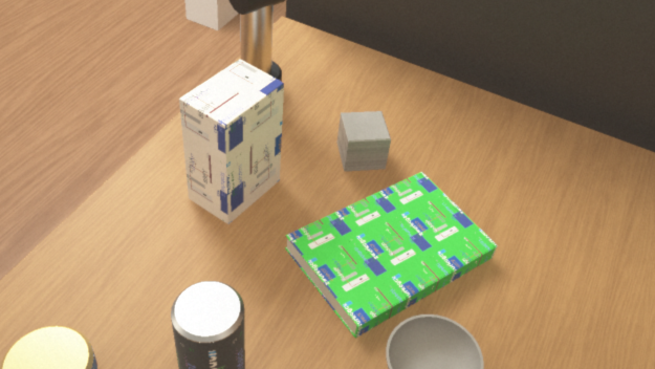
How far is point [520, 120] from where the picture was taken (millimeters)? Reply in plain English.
Point [520, 120] sits 1043 mm from the camera.

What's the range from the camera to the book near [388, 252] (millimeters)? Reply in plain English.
The estimated depth of the book near [388, 252] from the camera is 810 mm.

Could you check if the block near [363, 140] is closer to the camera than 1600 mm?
yes

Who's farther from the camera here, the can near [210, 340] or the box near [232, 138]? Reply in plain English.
Of the can near [210, 340] and the box near [232, 138], the camera is farther from the box.

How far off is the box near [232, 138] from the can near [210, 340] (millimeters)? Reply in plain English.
A string stretched from the can near [210, 340] to the box near [232, 138] would measure 241 mm.

